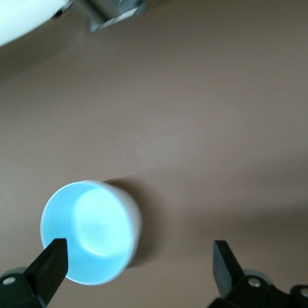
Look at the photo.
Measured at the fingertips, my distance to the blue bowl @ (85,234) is 8.1 inches.
